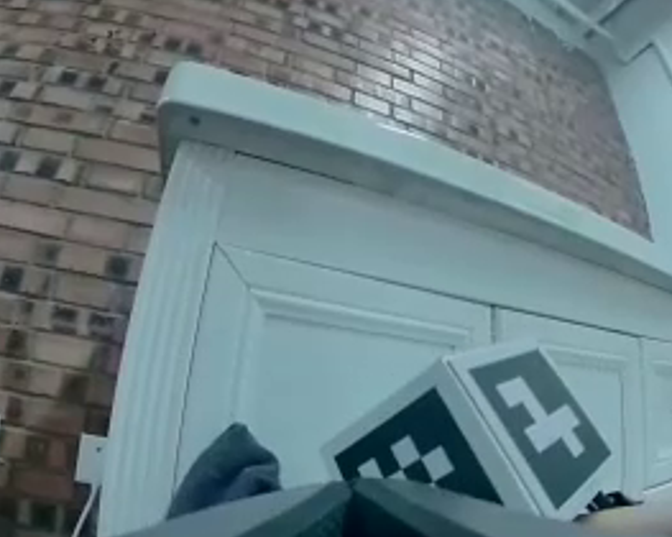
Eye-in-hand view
Query: Do you see a cabinet anywhere?
Result: Yes.
Query: Depth of the surface at column 146, row 21 from the viewer?
Result: 0.934 m.
